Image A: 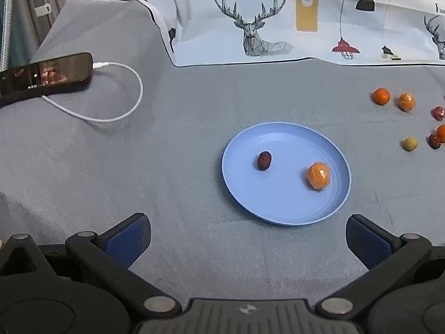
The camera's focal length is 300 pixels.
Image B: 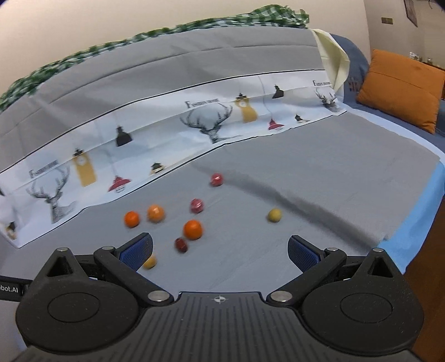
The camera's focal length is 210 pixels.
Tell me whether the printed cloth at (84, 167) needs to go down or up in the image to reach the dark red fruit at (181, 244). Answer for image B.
Down
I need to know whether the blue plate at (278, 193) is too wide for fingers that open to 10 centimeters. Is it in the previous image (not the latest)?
Yep
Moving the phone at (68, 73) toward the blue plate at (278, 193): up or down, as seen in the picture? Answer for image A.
Down
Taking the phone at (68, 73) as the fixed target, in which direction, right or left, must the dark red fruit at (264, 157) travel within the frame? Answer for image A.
Left
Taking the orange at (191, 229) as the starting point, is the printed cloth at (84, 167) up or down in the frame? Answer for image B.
Up
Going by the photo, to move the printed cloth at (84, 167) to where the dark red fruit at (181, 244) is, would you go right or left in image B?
Right
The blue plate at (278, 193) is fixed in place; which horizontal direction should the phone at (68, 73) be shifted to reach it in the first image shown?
Right
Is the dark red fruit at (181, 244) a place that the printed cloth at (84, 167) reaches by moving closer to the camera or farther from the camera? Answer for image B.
Closer
